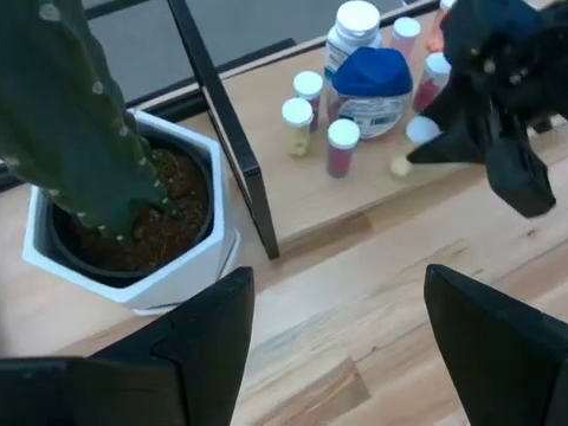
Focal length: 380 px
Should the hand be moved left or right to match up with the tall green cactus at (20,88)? That's left.
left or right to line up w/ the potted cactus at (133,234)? Left, that's it.
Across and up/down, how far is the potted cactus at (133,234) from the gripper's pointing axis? It's 12.7 cm left and 4.5 cm down in the gripper's frame.
